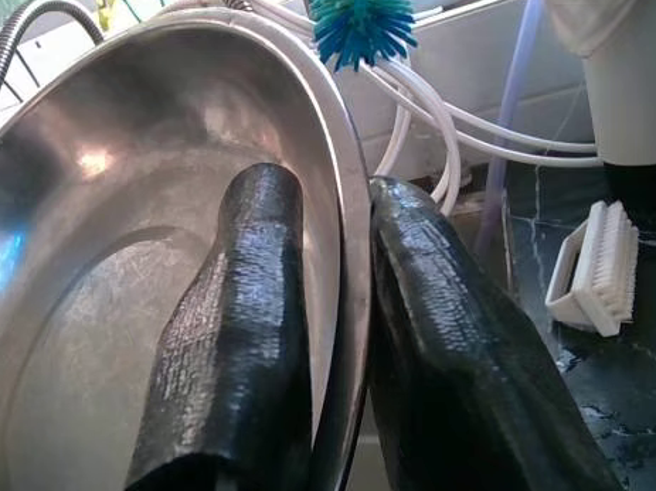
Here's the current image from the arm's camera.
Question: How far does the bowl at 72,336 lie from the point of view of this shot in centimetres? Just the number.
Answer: 17.8

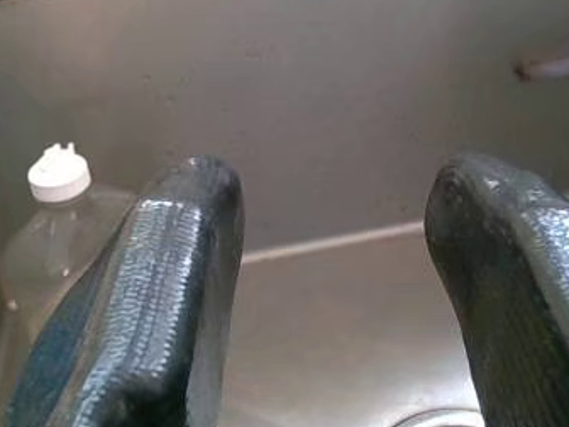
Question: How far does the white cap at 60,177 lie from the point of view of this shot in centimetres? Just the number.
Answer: 33.0

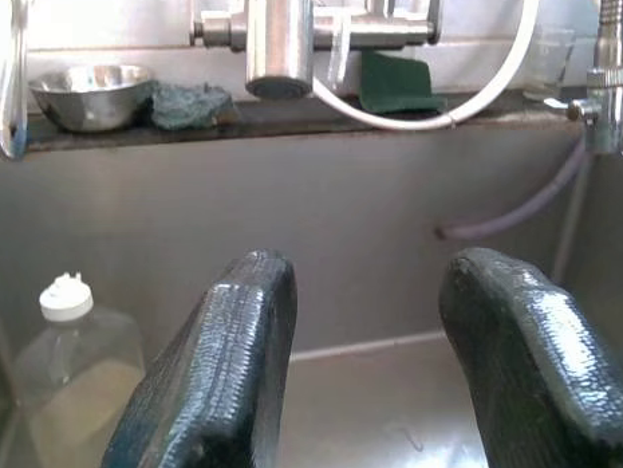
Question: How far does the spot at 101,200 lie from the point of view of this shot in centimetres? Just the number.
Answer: 39.9

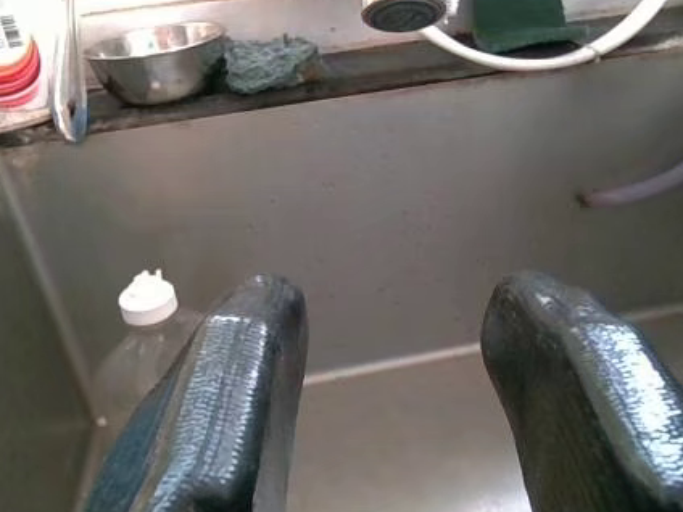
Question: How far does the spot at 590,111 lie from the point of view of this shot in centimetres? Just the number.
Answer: 42.8

